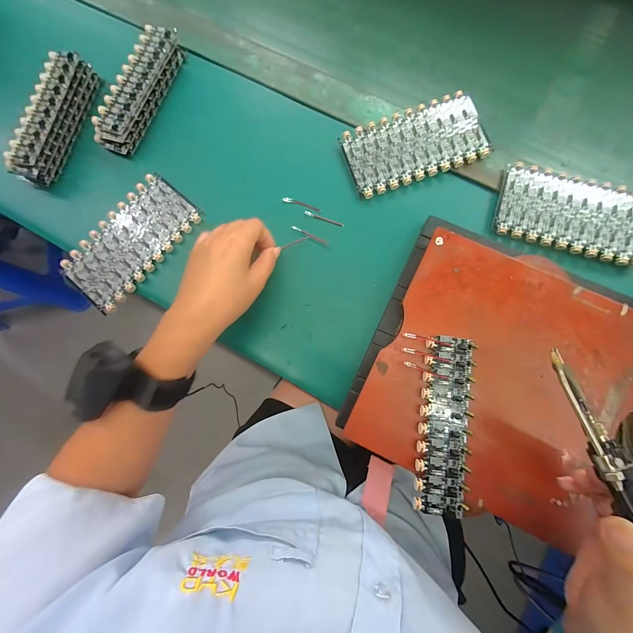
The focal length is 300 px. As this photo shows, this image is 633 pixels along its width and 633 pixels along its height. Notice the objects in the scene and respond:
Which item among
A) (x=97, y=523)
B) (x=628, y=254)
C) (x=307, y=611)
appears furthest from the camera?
(x=628, y=254)

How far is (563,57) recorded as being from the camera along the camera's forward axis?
1.232ft

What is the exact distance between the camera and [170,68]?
1.264 ft

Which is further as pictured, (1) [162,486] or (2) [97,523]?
(1) [162,486]

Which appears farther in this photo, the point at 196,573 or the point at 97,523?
the point at 97,523

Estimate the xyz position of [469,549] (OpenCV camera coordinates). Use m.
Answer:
(0.232, 0.353, 0.454)

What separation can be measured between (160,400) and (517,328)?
13.55 inches

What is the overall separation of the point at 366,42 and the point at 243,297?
1.276 feet

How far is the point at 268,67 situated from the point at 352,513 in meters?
0.526

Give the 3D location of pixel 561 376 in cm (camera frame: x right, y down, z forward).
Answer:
(17.5, 4.3, 21.4)

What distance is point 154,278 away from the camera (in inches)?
14.09

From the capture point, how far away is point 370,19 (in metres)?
0.403

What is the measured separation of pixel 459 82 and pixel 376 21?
142 mm

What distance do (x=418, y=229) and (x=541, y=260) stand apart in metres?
0.127

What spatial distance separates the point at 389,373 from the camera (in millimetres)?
290

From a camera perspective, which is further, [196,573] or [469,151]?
[469,151]

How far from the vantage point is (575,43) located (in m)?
0.376

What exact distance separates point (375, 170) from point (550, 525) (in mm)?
393

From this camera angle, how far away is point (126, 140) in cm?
36.6

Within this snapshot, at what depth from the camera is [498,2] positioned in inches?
14.81

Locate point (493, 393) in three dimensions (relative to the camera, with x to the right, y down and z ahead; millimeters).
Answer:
(170, 74, 289)

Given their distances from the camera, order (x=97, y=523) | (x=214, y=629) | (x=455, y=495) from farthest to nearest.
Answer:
(x=455, y=495)
(x=97, y=523)
(x=214, y=629)

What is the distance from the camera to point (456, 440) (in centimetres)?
27.3
